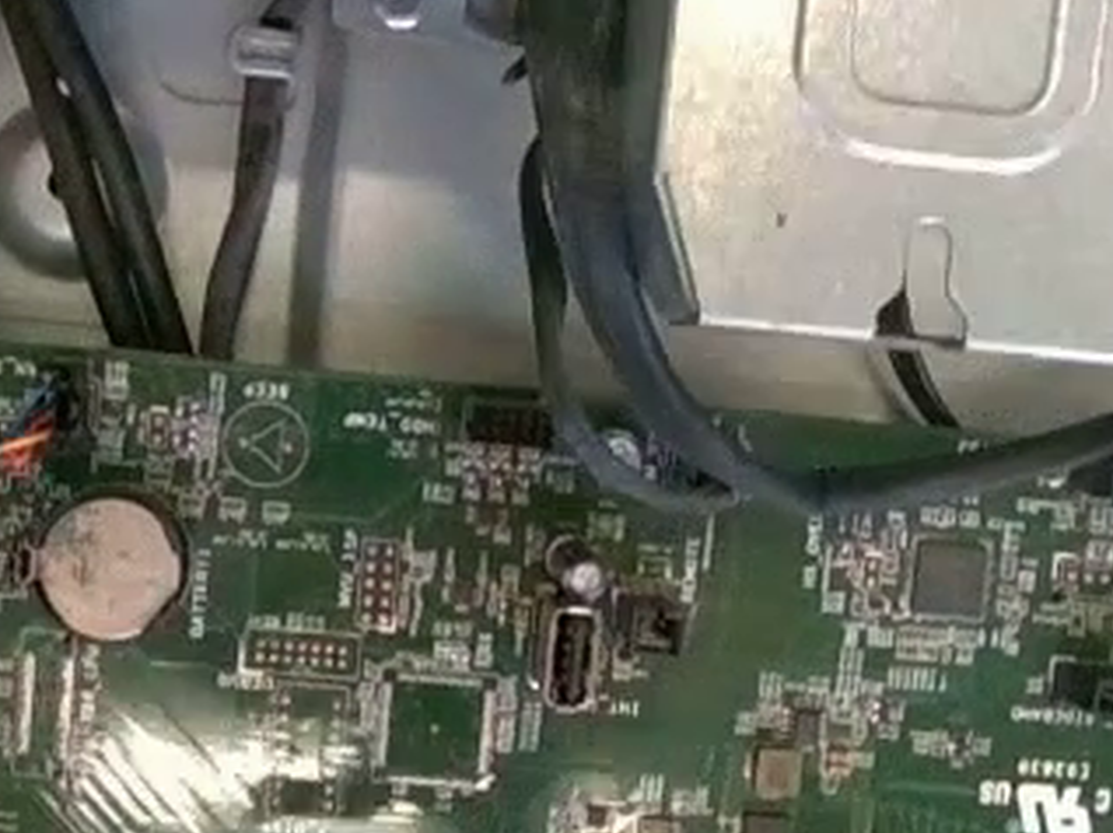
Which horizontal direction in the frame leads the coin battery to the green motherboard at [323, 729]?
Right
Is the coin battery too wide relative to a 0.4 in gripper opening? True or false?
True
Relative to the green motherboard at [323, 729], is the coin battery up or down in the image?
Up
